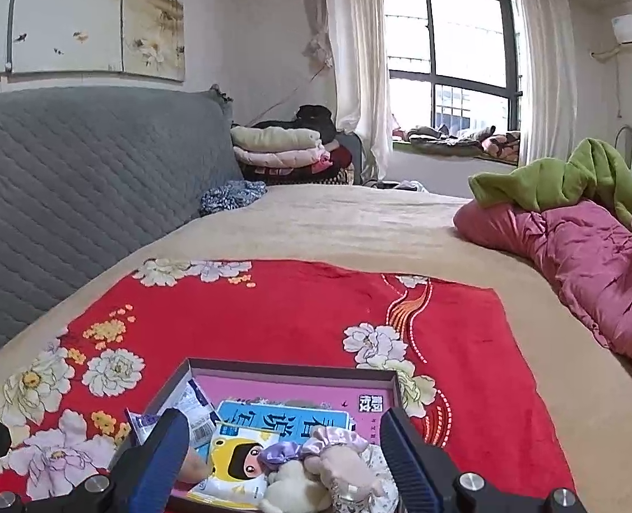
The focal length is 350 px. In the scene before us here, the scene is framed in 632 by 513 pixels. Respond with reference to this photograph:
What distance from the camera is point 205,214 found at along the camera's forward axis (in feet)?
4.740

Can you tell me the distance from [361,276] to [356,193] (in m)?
1.030

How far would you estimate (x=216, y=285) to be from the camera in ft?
2.320

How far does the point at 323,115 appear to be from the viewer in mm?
2644

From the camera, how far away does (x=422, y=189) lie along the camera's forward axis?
2.439 m

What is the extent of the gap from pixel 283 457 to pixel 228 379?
0.197 meters

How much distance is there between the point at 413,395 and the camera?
420 millimetres

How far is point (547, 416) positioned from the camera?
1.183 ft

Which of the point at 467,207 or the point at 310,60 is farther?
the point at 310,60

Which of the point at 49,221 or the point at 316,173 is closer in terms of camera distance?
the point at 49,221

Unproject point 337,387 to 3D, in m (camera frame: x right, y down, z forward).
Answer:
(0.031, 0.177, 0.445)

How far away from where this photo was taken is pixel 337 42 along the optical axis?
235.7 cm

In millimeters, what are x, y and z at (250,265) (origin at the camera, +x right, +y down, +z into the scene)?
(-151, 19, 785)

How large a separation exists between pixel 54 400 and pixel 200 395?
0.249 metres

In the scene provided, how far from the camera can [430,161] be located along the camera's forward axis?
9.102 ft

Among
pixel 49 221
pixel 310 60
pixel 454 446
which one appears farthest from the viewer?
pixel 310 60

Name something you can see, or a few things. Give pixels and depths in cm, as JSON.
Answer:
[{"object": "small plush toy", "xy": [347, 470], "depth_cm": 23.9}]

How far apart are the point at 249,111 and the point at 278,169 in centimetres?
90.1
